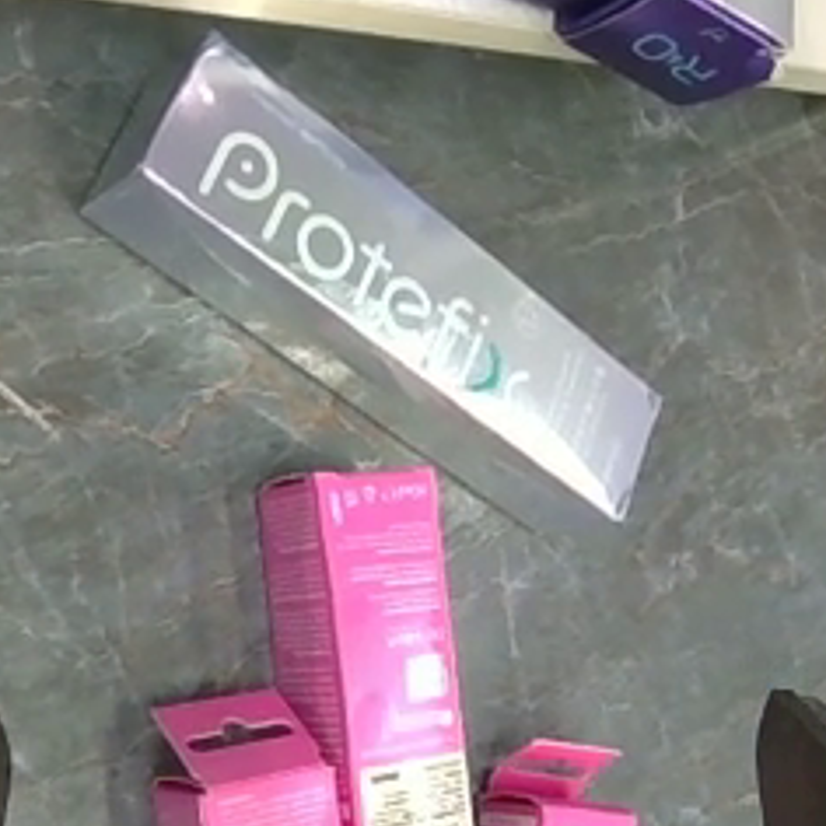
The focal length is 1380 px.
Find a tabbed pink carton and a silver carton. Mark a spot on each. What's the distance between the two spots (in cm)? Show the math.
Tabbed pink carton: pixel (355, 540), depth ~ 34.5 cm
Silver carton: pixel (229, 187), depth ~ 32.5 cm
Difference in the image plane ~ 8.9 cm
Depth difference = 34.5 - 32.5 = 2.0 cm
Straight-line distance = sqrt(difference in the image plane**2 + depth difference**2) = sqrt(8.9**2 + 2.0**2) = 9.1 cm
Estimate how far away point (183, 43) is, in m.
0.364
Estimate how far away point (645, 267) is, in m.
0.466
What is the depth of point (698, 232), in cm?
48.4
